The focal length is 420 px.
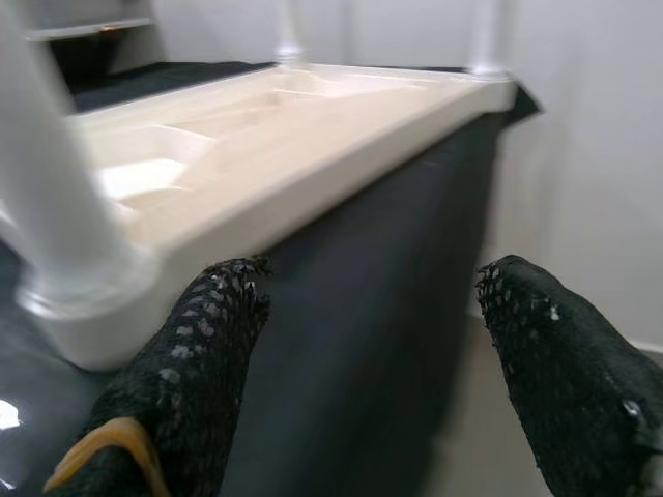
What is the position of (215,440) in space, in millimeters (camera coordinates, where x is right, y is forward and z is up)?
(-18, 66, -31)

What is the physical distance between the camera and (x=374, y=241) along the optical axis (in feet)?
0.804

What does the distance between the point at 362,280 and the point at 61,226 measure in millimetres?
132

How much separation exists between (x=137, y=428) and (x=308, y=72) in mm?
557

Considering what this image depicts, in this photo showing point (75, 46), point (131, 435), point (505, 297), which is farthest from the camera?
point (75, 46)

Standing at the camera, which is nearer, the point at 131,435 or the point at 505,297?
the point at 131,435

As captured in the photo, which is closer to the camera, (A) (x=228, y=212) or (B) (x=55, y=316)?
(B) (x=55, y=316)

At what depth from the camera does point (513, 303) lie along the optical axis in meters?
0.084

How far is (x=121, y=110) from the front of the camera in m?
0.412

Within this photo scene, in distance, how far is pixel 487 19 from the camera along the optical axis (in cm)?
44.0

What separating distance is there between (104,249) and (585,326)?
0.155 m

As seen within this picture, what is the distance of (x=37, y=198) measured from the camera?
13.5 centimetres

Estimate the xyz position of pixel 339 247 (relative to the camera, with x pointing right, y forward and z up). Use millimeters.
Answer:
(5, 240, -3)

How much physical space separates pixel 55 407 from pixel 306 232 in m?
0.149

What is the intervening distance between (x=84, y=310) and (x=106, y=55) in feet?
2.902

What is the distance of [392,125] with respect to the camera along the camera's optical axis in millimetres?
332

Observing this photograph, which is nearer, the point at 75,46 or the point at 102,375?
the point at 102,375

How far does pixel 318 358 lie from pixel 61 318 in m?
0.095

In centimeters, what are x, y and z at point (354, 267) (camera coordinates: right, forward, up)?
(1.3, 22.4, -1.3)

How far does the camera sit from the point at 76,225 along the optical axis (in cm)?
14.5

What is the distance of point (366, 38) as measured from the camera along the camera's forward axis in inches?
30.76

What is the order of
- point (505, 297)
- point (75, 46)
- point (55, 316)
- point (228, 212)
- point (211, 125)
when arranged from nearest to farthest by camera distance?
point (505, 297), point (55, 316), point (228, 212), point (211, 125), point (75, 46)

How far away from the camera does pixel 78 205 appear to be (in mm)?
144
